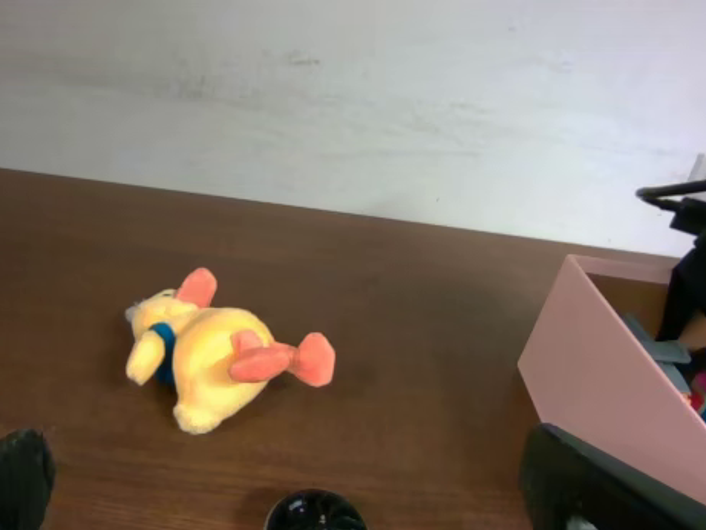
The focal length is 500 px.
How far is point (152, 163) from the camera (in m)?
0.614
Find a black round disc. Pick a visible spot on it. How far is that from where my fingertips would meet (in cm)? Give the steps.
Where the fingertips would meet: pixel (280, 452), depth ≈ 9.5 cm
Black round disc: pixel (313, 520), depth ≈ 24.3 cm
Ahead = object depth - fingertip depth = 24.3 - 9.5 = 14.8 cm
Right of the fingertips ≈ 1.4 cm
Down from the fingertips ≈ 8.6 cm
Straight-line distance = sqrt(ahead^2 + right^2 + down^2) = sqrt(14.8^2 + 1.4^2 + 8.6^2) = 17.2 cm
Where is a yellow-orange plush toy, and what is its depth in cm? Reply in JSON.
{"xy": [207, 350], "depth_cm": 29.8}
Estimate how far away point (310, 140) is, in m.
0.582
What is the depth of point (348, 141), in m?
0.579
